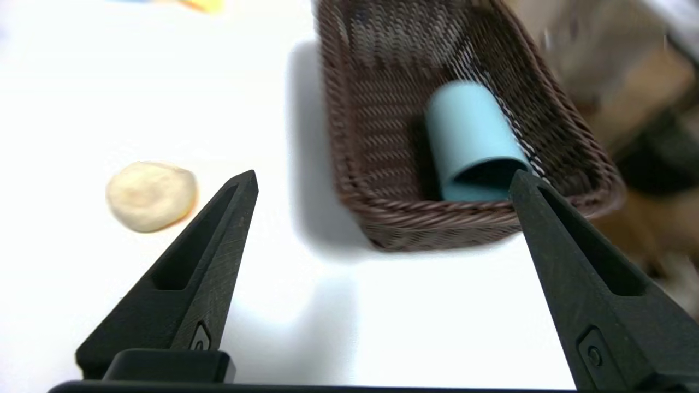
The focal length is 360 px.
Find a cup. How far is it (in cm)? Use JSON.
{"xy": [471, 137], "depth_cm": 31.0}
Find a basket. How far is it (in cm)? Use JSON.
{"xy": [377, 126], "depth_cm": 39.7}
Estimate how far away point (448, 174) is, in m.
0.318
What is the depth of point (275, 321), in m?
0.259
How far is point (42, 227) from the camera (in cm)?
27.3
